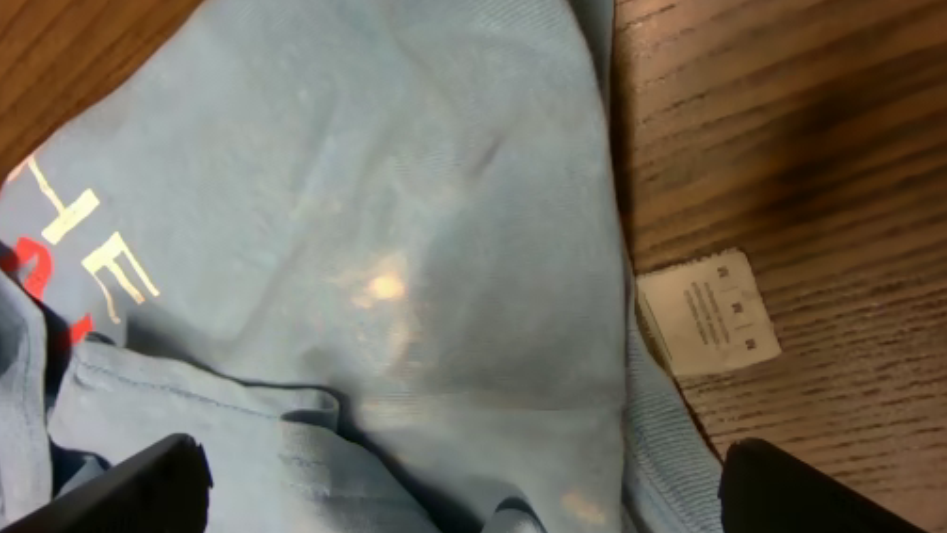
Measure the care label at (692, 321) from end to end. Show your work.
Actual span ≈ 2.6 cm
Edges: (644, 335), (762, 301)
Span in pixels = √((762 − 644)² + (335 − 301)²) = 123 px
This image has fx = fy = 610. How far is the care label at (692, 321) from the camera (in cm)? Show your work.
Distance from the camera = focal length × actual span / span in pixels = 610 × 2.6 / 123 = 12.9 cm
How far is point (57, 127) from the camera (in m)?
0.19
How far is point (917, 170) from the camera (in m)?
0.11
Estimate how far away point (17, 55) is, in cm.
18.7
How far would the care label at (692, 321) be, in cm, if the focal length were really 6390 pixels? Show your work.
Distance from the camera = focal length × actual span / span in pixels = 6390 × 2.6 / 123 = 135.1 cm
